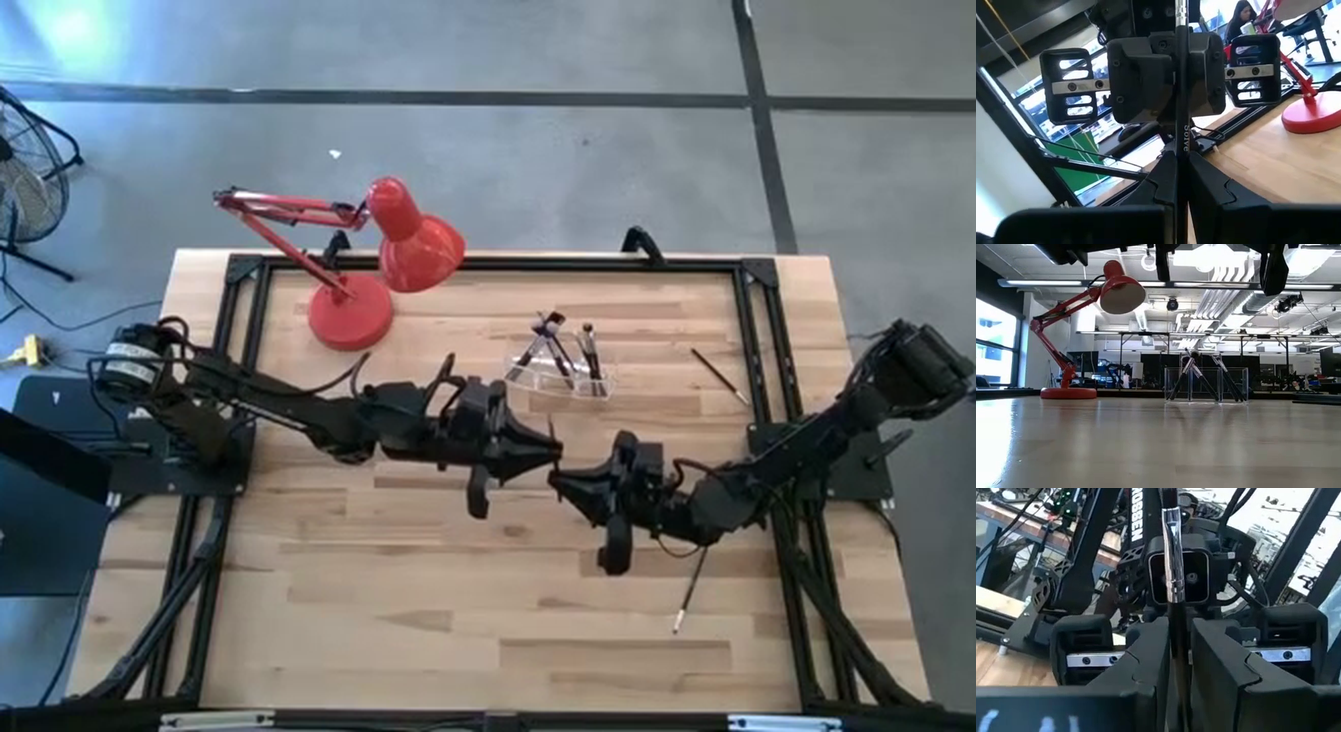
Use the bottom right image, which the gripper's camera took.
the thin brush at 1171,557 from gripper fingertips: 1.3 inches
